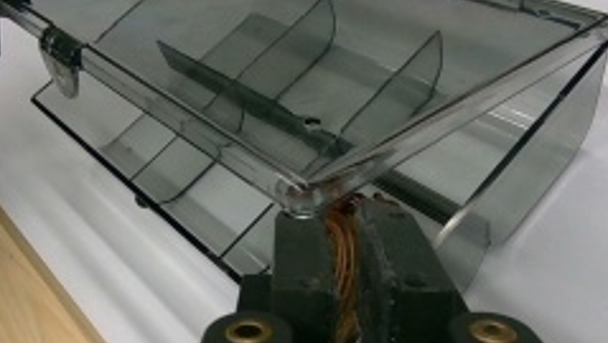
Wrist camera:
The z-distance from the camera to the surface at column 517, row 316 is 166 millimetres.
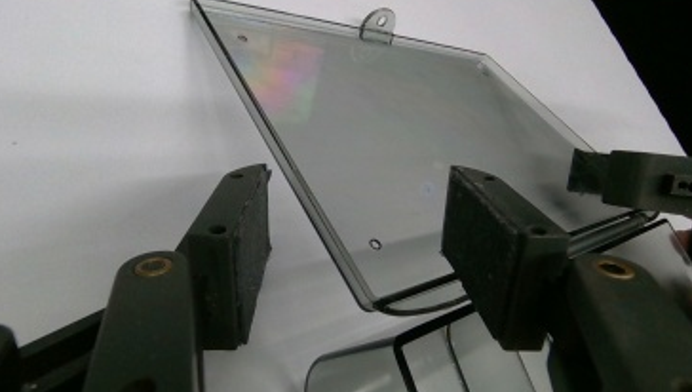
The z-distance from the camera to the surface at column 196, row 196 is 117 millimetres.
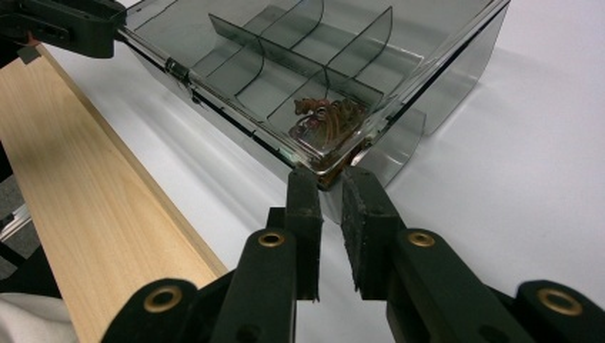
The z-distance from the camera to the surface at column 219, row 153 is 190 millimetres.
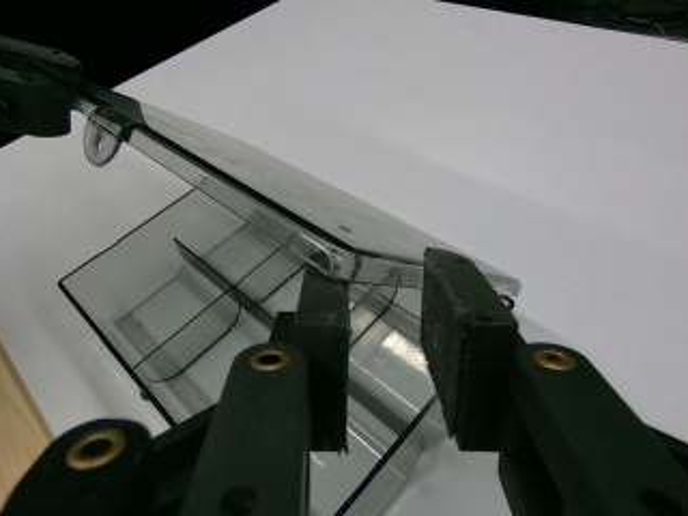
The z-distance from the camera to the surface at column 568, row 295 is 234 millimetres.
